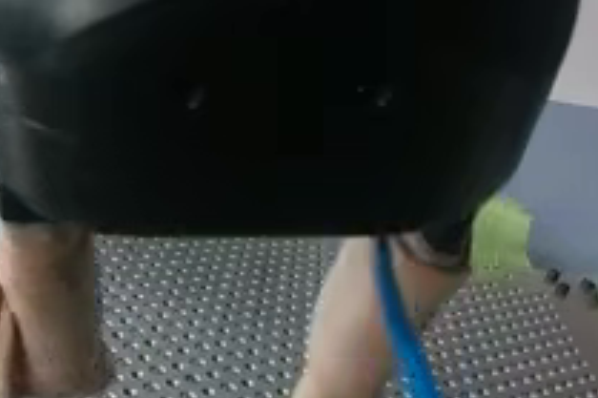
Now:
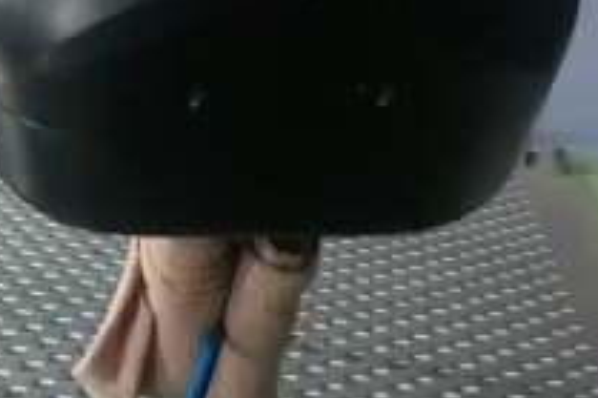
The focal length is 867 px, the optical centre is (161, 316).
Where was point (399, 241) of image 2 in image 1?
[467, 377]
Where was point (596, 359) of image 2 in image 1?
out of view
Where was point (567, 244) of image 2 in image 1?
out of view
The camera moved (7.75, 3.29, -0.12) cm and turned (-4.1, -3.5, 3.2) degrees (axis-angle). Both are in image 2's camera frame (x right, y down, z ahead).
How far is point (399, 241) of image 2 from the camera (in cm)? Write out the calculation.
Same point in image 1: (467, 377)
Lens distortion: small
Corrected for the turn = (467, 377) rotated by (4.1, 3.5, -3.2) degrees = (529, 297)
Parallax in x = 529 - 399 = 130 px
Pixels from centre = 529 - 161 = 368 px
Depth = (focal length * move right - pixels from centre * move ahead) / parallax = (867 * 7.75 - 368 * (-0.12)) / 130 = (6719.25 - (-44.16)) / 130 = 6763.41 / 130 = 52.0 cm
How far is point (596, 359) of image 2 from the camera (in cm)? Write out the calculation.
Same point in image 1: out of view, so can't triangulate
Estimated depth: about 42.7 cm
